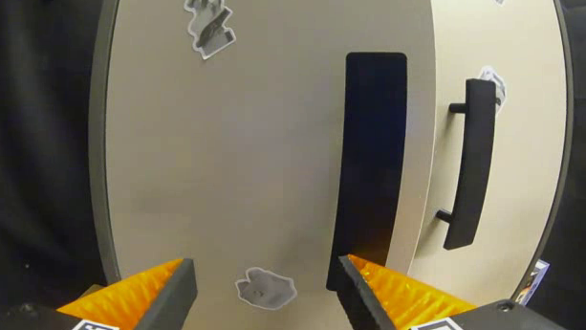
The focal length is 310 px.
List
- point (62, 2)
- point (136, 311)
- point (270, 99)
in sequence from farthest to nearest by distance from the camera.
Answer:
point (62, 2) > point (270, 99) > point (136, 311)

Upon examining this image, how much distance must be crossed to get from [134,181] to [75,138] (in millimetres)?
616

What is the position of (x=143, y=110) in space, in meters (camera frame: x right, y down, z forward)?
(-0.117, -0.046, 0.216)

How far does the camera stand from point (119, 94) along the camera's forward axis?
0.219 metres

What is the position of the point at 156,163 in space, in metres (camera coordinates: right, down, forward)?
(-0.105, 0.001, 0.221)

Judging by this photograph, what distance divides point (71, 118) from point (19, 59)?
0.270 m

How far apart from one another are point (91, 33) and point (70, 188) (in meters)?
0.486

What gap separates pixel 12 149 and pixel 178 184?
79.4 cm

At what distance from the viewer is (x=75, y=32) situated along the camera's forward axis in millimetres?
584

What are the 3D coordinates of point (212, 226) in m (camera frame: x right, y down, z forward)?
(-0.058, 0.053, 0.218)

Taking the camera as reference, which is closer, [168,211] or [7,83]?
[168,211]

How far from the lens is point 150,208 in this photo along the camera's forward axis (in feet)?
0.754

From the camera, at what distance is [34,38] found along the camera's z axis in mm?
547

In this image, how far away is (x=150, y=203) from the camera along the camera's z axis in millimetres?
229

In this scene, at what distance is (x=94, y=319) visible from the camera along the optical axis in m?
0.083

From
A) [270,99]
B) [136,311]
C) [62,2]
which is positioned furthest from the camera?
[62,2]

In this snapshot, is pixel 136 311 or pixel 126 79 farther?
pixel 126 79

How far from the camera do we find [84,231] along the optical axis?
0.711 metres

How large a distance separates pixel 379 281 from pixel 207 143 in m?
0.149

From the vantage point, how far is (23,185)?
0.628m

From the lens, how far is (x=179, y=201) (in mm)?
222

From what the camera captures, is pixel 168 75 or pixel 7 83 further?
pixel 7 83

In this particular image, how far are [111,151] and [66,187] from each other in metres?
0.643
